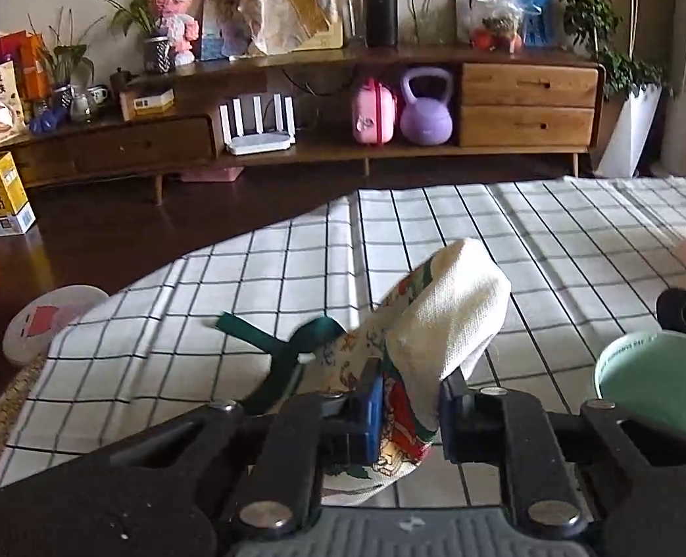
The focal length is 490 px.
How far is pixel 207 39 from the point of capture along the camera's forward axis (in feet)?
5.47

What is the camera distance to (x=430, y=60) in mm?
1482

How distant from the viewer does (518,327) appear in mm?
355

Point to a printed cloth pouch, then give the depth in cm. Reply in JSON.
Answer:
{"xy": [448, 319], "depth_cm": 12.9}

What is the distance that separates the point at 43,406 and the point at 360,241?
32.4 centimetres

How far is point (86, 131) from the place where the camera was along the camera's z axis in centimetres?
155.6

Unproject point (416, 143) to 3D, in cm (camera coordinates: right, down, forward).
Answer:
(24.5, -46.1, 162.3)

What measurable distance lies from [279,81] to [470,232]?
4.626ft

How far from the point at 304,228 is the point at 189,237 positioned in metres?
1.14

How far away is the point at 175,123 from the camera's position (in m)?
1.56

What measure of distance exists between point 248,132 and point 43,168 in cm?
84.6

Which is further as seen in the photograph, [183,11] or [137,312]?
[183,11]

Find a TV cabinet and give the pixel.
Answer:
[350,116]

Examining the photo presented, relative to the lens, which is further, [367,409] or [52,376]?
[52,376]

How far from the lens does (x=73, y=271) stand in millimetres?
1433

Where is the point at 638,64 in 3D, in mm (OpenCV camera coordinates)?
(1042, -766, 1410)

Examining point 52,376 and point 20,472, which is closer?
point 20,472

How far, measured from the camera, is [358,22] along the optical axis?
1.63 meters

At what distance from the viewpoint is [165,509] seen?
0.06 meters
